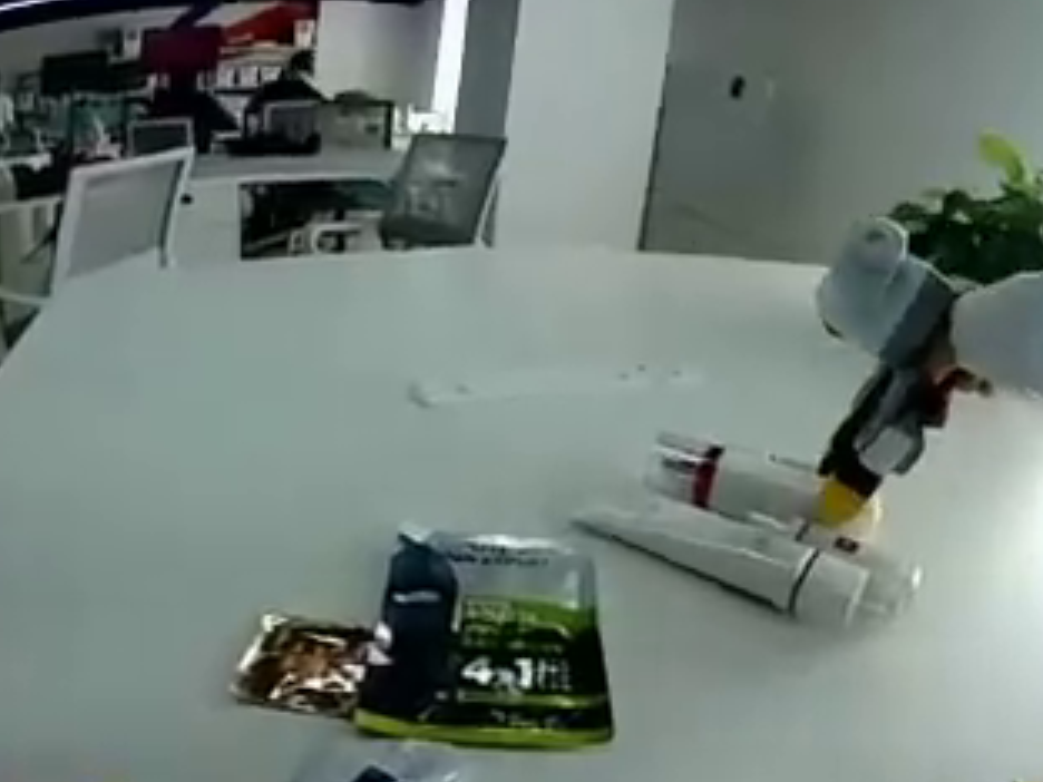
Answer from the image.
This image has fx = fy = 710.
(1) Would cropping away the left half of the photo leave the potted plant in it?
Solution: Yes.
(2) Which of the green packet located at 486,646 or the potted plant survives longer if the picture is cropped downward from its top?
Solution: The green packet.
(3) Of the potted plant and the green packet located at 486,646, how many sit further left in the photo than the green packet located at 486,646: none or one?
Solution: None.
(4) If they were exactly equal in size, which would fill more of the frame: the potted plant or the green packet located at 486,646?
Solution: The green packet.
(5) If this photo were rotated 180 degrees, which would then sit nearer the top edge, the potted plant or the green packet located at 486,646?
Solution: The green packet.
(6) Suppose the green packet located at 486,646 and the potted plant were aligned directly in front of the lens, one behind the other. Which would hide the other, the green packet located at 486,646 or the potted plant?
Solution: The green packet.
